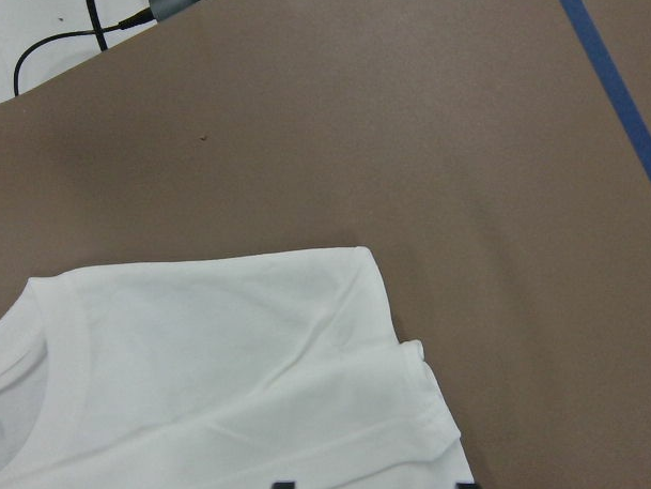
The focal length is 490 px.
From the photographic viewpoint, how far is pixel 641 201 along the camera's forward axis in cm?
24.9

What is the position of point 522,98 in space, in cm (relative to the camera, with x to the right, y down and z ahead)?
(10.6, -7.8, 26.4)

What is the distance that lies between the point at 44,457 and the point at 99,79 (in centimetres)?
22.9

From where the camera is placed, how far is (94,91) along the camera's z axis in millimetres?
308

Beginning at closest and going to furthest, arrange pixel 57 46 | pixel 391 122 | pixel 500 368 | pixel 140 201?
pixel 500 368 → pixel 391 122 → pixel 140 201 → pixel 57 46

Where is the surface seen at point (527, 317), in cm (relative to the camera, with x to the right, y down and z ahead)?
(10.4, 3.8, 25.4)

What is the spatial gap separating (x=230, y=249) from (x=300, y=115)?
0.287ft

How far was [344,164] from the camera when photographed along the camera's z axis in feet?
0.910

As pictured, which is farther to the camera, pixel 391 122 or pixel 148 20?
pixel 148 20

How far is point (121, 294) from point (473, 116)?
8.82 inches

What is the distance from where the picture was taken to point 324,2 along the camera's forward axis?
287 mm

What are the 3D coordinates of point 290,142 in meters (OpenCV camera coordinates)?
(-0.020, -0.058, 0.284)

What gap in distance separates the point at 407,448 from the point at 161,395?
0.139 meters

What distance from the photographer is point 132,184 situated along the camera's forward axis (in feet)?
0.979

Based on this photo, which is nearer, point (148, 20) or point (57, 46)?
point (148, 20)

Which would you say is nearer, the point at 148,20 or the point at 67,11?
the point at 148,20

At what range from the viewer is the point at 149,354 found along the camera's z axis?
0.938 ft

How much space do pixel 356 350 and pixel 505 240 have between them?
0.098 meters

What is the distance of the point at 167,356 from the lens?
28.4cm

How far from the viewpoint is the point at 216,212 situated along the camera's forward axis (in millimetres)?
288

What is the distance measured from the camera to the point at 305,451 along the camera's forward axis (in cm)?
26.5

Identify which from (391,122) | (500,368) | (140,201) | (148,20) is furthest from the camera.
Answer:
(148,20)

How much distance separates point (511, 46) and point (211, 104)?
173 millimetres
